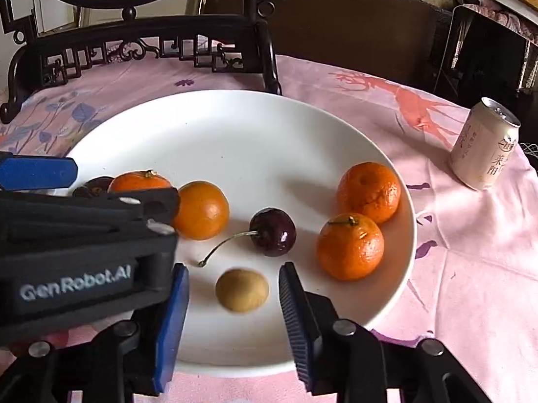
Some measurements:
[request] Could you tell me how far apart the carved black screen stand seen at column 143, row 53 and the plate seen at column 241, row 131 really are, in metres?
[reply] 0.208 metres
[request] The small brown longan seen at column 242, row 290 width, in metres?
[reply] It measures about 0.029 metres.
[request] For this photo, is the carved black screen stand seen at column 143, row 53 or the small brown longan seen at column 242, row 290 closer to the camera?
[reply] The small brown longan is closest.
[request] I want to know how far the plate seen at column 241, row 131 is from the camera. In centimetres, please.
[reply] It's 28.0 centimetres away.
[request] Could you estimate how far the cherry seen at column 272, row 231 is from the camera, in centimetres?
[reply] Looks like 17.3 centimetres.
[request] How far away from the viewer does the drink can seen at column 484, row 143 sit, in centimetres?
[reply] The drink can seen at column 484, row 143 sits about 22.3 centimetres away.
